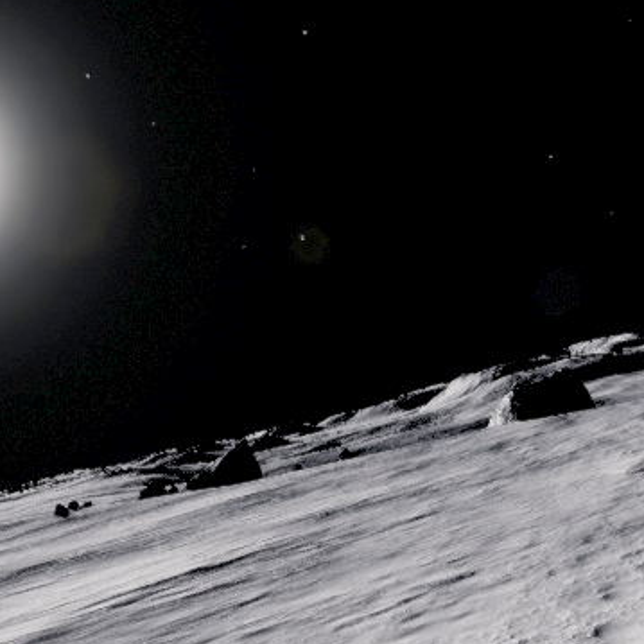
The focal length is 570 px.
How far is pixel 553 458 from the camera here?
29.0 meters

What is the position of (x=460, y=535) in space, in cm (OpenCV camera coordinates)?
(398, 587, 1614)

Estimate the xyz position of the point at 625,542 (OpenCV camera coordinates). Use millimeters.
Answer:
(5855, 4211, 10597)

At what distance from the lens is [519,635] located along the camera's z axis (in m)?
7.39

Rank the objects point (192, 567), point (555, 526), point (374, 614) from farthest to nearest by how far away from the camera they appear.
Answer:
point (192, 567)
point (555, 526)
point (374, 614)

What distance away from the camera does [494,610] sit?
883 cm

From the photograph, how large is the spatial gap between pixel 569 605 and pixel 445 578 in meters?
4.16

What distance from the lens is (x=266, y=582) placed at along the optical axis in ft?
55.6

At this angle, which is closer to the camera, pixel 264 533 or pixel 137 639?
pixel 137 639

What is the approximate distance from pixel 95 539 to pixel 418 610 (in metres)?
45.4

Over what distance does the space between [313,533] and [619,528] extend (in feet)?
48.3

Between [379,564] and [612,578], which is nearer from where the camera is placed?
[612,578]

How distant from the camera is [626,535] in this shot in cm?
1110

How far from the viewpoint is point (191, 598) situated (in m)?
17.6

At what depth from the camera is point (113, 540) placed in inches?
1783

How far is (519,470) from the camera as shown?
2755 centimetres

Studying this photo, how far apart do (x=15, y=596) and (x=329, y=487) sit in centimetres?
2171

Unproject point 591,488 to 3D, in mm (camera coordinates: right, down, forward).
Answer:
(8852, 5413, 18039)

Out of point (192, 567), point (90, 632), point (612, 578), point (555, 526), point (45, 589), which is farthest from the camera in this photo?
point (45, 589)

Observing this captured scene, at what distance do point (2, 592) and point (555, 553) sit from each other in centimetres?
3060

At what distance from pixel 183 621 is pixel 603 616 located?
10.6 metres

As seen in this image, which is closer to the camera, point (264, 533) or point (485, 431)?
point (264, 533)

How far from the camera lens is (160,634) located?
14153 millimetres
